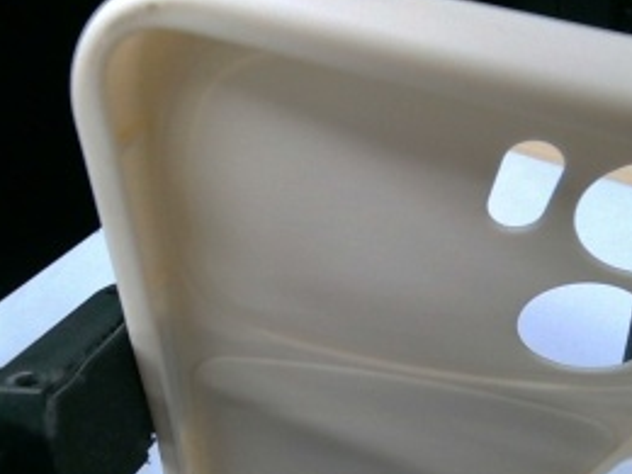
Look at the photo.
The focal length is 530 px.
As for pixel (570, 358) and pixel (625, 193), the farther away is pixel (625, 193).
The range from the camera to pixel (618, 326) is 27 cm.
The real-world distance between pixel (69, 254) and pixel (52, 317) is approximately 7 cm.
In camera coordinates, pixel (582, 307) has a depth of 28 cm.
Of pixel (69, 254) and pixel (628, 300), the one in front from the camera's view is pixel (628, 300).
